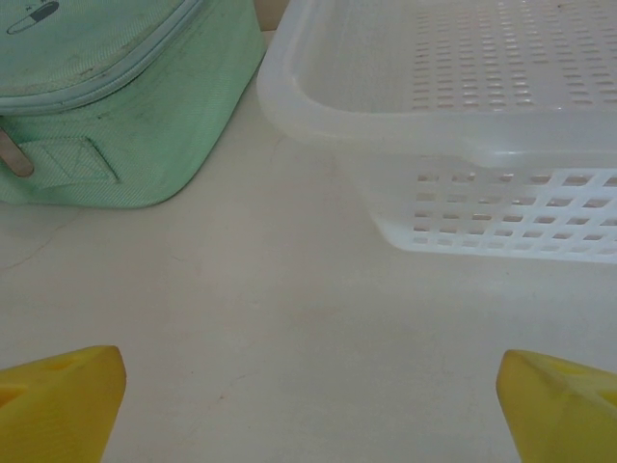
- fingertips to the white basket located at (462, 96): 224 millimeters
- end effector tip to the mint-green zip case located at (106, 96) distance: 171 millimeters
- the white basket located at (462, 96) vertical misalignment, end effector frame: 40 millimeters up
